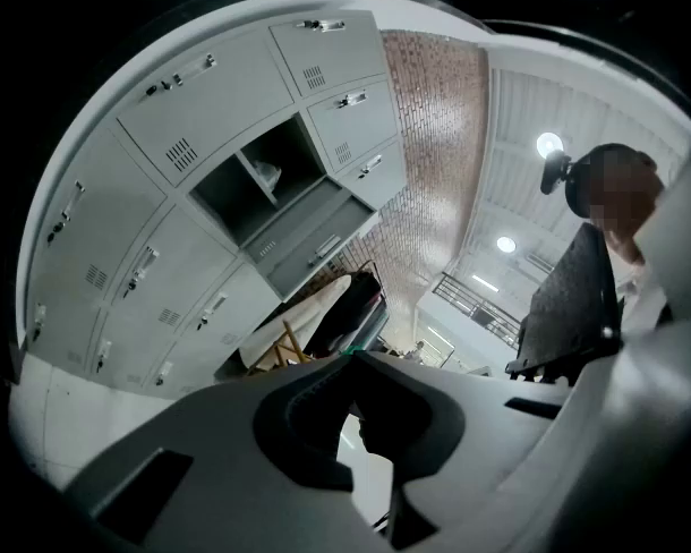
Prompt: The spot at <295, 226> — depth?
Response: It's 1.8 feet away.

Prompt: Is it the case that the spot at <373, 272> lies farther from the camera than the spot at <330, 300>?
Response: Yep

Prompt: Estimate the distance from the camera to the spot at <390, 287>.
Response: Approximately 8.9 feet.

